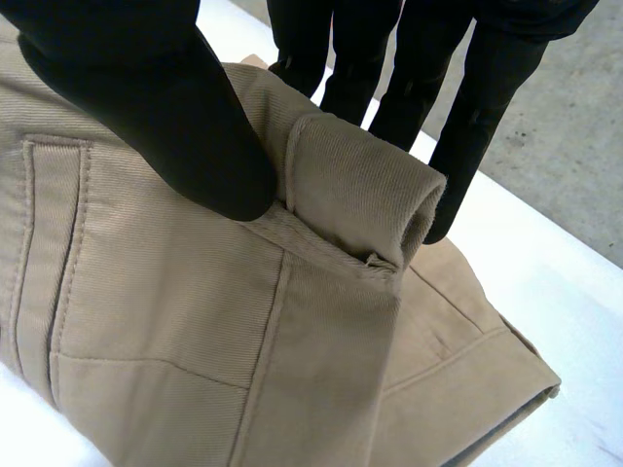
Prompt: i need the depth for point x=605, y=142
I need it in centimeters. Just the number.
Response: 50.5

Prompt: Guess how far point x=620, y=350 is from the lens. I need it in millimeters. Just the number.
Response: 415

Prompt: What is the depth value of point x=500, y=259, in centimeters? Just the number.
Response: 44.9

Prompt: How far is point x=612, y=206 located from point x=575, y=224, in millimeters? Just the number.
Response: 49

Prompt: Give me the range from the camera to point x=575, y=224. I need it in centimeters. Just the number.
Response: 55.6

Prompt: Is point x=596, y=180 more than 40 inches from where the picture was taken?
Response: Nope

